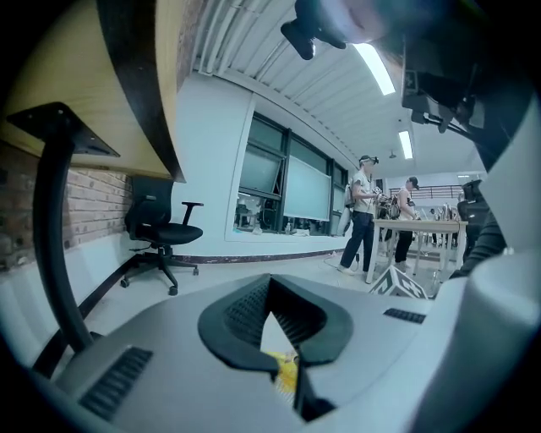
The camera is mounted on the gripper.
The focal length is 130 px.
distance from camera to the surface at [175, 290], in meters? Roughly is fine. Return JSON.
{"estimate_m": 0.70}

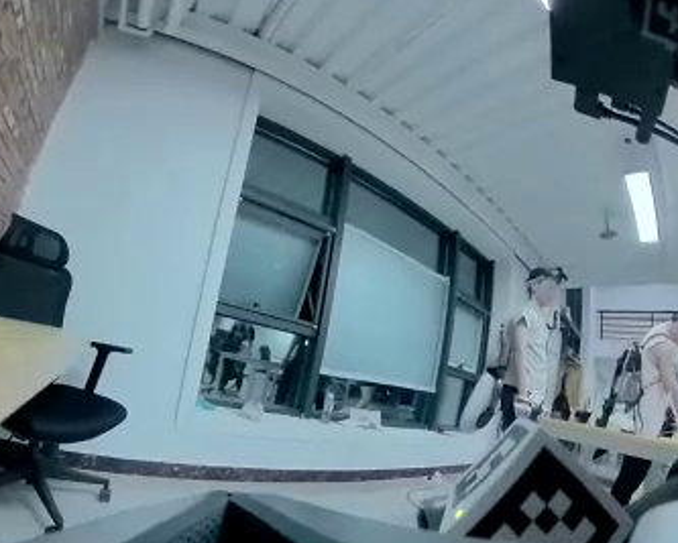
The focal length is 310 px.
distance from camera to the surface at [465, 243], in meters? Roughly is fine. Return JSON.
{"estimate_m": 4.04}

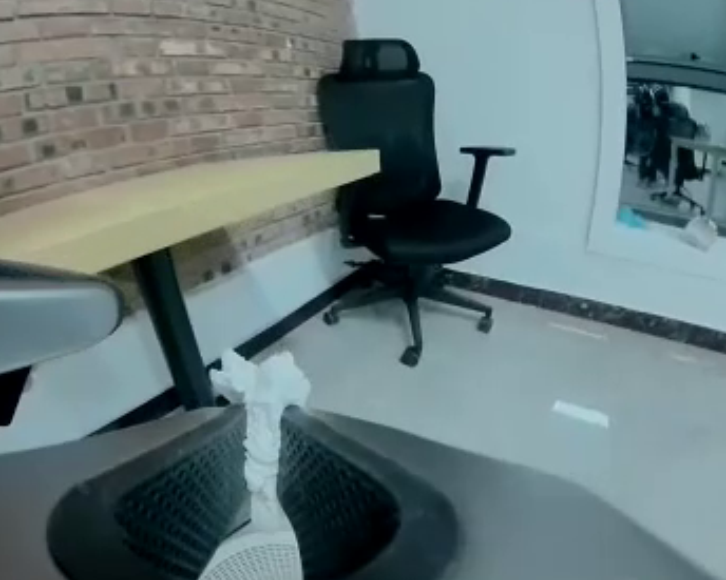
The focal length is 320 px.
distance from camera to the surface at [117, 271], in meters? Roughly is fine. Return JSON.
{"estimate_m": 0.66}

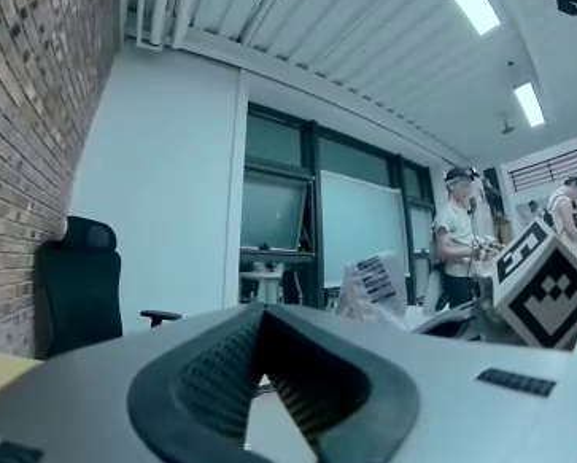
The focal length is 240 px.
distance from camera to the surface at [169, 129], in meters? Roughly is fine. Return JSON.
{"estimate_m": 1.46}

